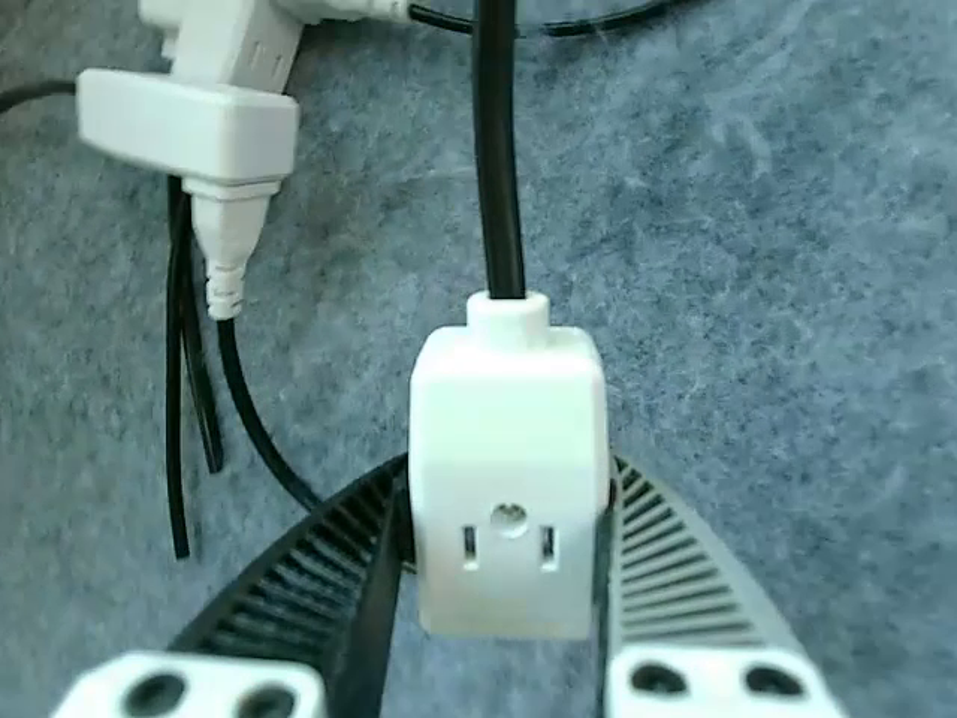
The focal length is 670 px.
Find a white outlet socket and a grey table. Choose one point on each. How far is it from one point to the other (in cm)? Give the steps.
White outlet socket: at (509, 404), depth ≈ 10.8 cm
Grey table: at (778, 225), depth ≈ 15.6 cm
Gap in the image plane ≈ 7.5 cm
Depth gap = 15.6 − 10.8 = 4.8 cm
Total distance = √(gap in the image plane² + depth gap²) = √(7.5² + 4.8²) = 8.9 cm
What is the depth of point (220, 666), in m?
0.074
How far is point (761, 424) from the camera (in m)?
0.156
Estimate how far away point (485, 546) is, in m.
0.112
